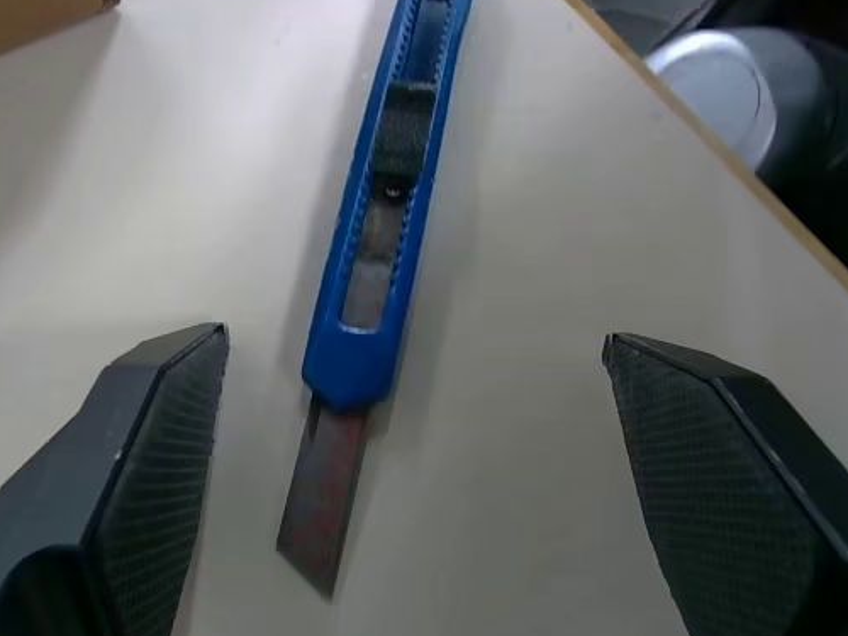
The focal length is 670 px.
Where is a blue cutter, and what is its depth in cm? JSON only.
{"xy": [362, 307], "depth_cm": 10.7}
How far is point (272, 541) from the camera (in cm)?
9.2
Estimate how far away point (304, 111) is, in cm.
13.6
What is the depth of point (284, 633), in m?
0.087
